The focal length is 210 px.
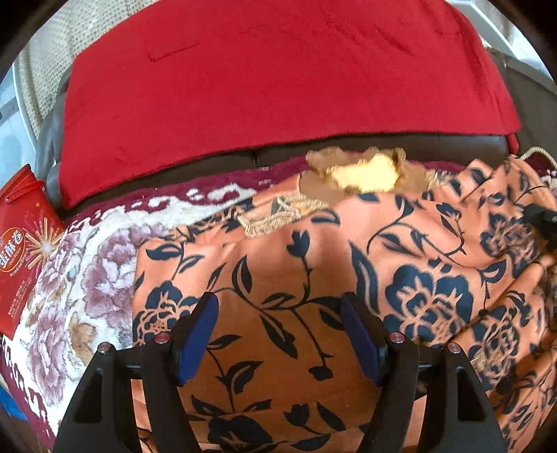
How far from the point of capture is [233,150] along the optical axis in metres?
0.327

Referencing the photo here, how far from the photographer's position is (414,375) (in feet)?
0.167

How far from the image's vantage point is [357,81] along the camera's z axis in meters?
0.271

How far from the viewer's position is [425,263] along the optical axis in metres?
0.120

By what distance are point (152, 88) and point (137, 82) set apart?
2.19 inches

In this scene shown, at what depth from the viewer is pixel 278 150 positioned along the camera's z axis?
0.326 m

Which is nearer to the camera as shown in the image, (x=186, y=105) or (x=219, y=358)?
(x=219, y=358)

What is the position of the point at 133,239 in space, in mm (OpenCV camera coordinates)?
(-188, 0, 236)

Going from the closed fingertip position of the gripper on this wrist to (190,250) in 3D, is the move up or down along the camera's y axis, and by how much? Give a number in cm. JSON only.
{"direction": "up", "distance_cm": 2.4}

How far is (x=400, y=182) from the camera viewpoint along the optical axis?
7.67 inches

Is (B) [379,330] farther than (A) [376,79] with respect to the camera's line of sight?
No

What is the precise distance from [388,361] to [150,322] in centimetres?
16.7

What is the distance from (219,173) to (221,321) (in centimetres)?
27.0

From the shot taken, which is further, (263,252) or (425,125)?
(425,125)

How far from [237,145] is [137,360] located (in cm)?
32.8

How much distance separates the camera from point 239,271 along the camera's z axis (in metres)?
0.161

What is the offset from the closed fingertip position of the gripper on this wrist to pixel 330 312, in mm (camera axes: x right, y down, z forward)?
(33, 10, -7)

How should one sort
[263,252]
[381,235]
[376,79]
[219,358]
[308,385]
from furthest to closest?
[376,79] → [263,252] → [381,235] → [219,358] → [308,385]

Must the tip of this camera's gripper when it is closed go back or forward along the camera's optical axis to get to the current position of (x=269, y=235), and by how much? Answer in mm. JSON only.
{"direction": "forward", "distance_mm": 45}

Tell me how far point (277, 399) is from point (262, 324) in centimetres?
5.1

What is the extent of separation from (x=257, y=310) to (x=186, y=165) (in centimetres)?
30.3

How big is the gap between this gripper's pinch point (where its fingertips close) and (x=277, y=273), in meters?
0.022

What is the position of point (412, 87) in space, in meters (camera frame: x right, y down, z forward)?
(0.242, -0.272, 0.255)

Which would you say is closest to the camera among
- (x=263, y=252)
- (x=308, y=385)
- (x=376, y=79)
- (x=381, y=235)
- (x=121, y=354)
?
(x=121, y=354)

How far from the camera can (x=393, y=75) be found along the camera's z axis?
0.255 metres

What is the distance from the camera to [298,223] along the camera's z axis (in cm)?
16.8

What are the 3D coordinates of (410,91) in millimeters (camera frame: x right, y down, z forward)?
(237, -261, 259)
